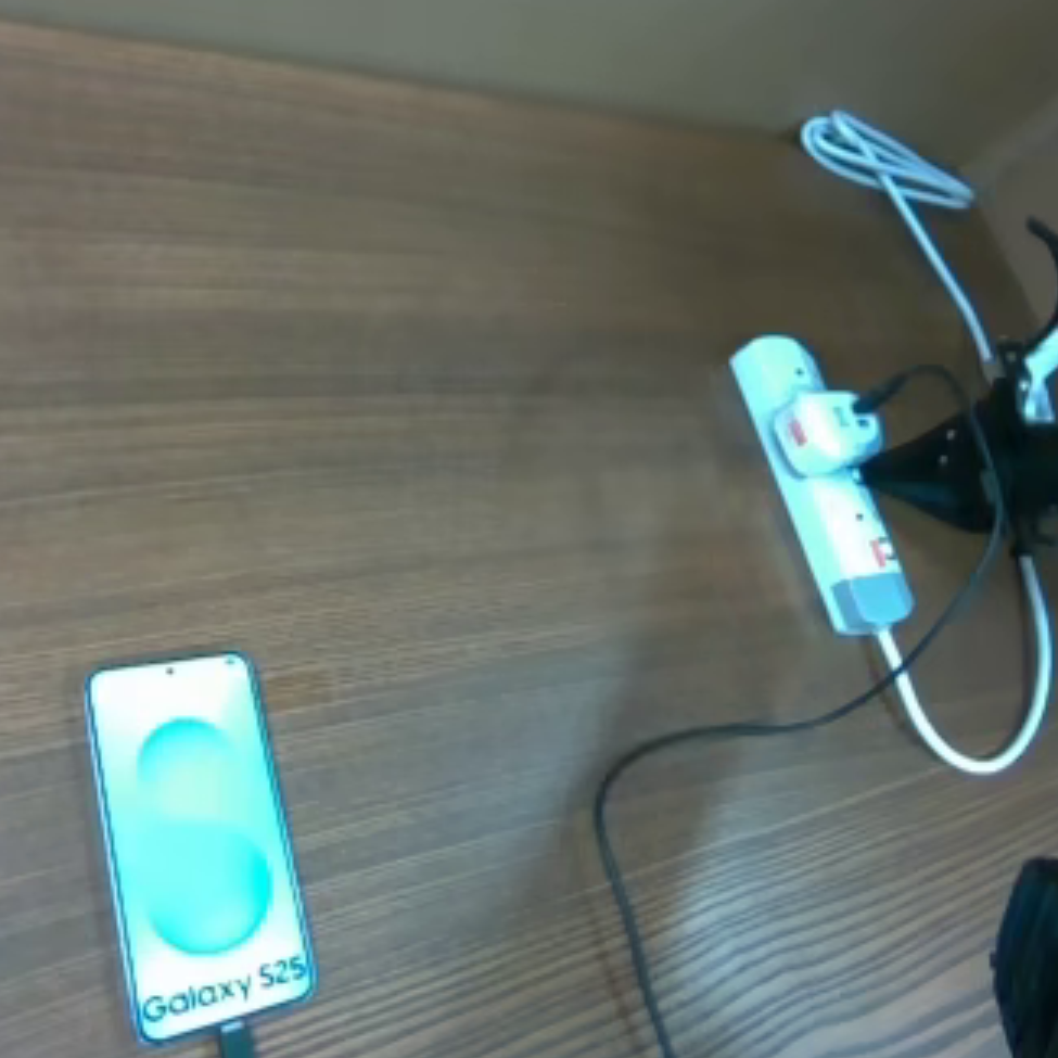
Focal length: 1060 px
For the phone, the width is 3 in.
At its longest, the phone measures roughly 6 in.
